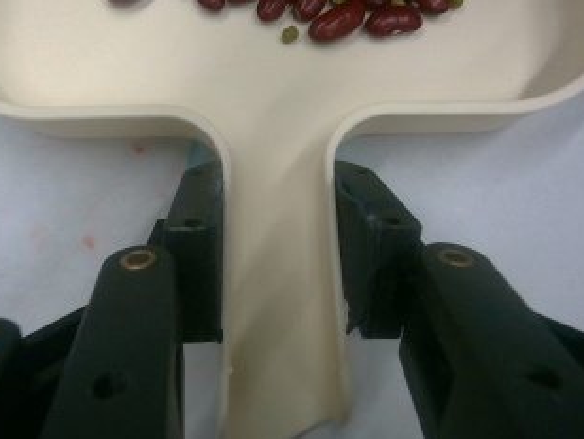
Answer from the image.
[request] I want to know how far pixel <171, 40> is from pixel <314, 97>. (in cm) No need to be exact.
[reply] 4
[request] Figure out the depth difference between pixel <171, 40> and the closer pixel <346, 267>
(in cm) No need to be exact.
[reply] 3
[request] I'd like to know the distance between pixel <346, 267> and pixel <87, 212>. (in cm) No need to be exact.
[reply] 7
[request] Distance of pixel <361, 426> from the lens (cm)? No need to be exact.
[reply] 10
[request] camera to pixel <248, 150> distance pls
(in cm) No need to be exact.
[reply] 10
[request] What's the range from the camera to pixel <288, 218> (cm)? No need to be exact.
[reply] 10
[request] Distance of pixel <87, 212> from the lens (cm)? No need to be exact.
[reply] 11
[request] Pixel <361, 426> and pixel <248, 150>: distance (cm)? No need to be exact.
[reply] 7
